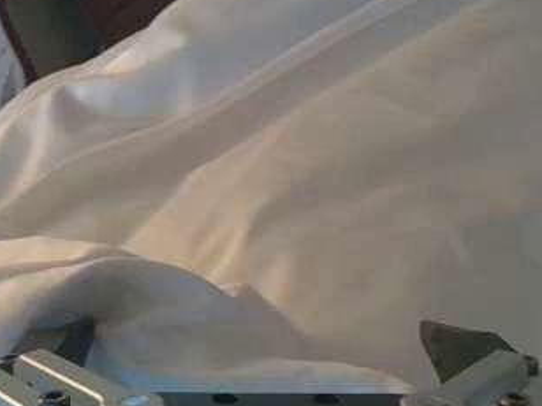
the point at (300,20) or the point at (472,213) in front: The point at (472,213).
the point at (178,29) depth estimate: 466 millimeters.
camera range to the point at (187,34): 456 millimeters.
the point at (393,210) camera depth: 319 millimeters.
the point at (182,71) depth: 445 millimeters.
